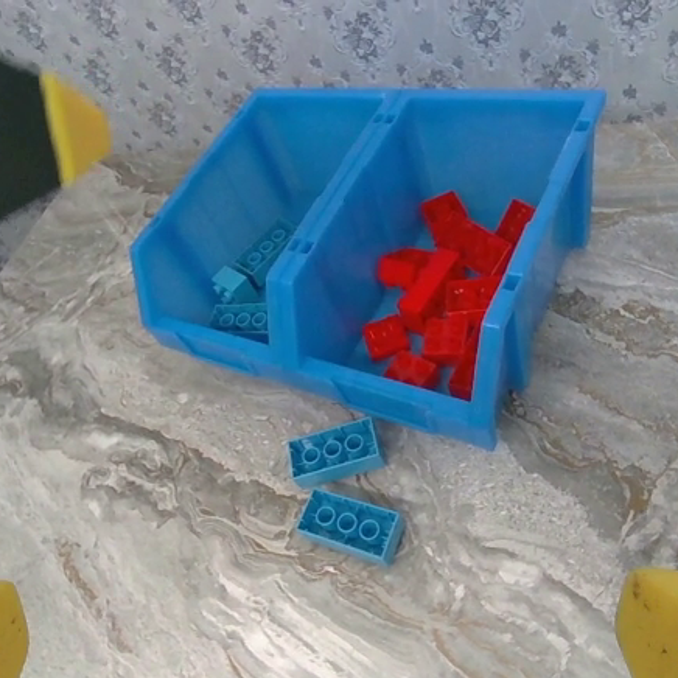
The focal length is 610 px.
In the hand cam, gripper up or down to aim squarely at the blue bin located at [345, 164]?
up
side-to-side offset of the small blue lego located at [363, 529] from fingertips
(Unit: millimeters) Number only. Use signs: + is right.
31
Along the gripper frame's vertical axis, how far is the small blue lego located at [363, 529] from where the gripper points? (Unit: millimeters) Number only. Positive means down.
184
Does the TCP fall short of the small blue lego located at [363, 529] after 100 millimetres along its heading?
Yep.
